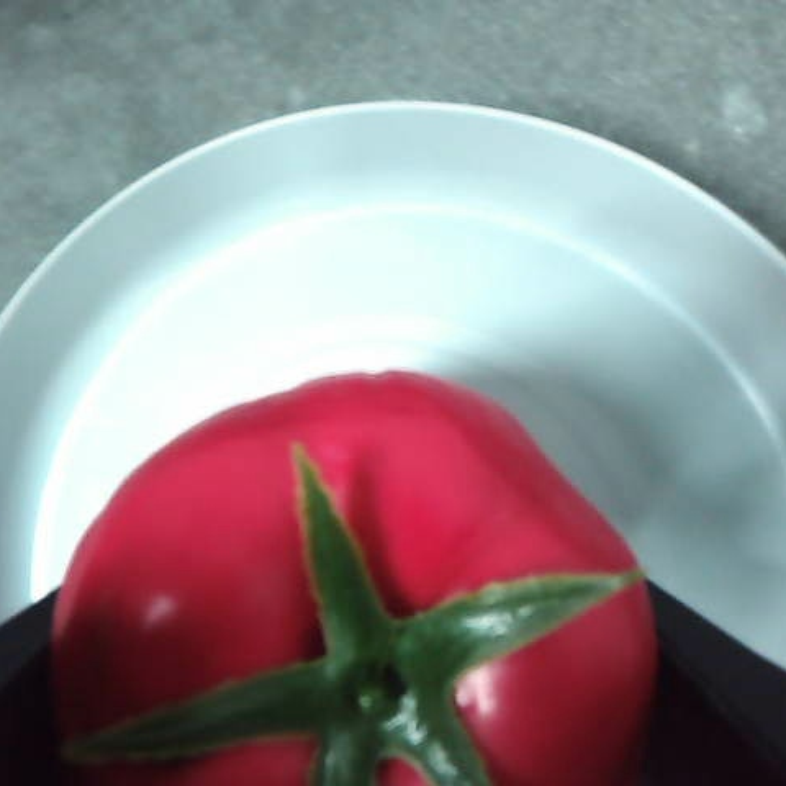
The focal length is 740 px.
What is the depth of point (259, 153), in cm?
14.4
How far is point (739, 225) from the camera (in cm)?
11.8
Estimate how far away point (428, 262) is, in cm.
14.5
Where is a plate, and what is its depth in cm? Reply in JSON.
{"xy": [508, 254], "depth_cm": 14.0}
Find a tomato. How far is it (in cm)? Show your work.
Pixel: (297, 590)
Opposite edges: (66, 578), (636, 578)
Apparent span = 636 - 66 = 570 px
Physical span ≈ 6.0 cm
Depth = focal length * physical span / apparent span = 740 * 6.0 / 570 = 7.8 cm
